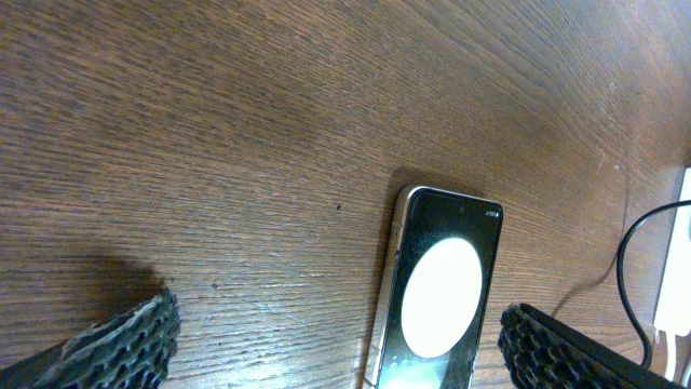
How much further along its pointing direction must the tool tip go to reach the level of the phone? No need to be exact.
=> 6 cm in the pointing direction.
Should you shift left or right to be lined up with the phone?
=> Hmm, right.
